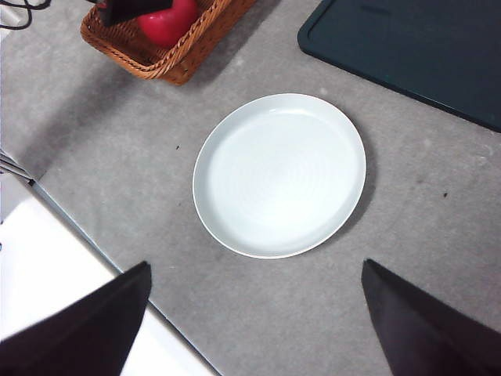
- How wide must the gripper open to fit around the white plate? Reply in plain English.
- Maybe 185 millimetres.
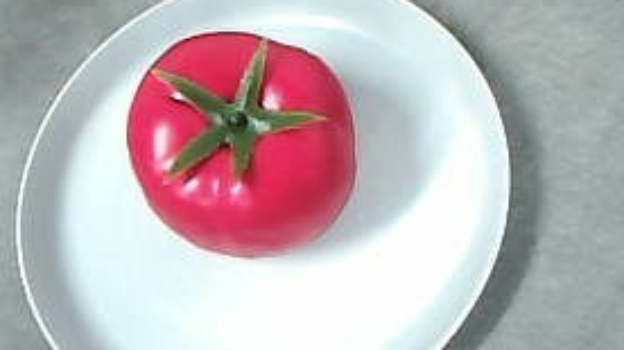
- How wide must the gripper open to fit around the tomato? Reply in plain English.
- Maybe 77 millimetres.
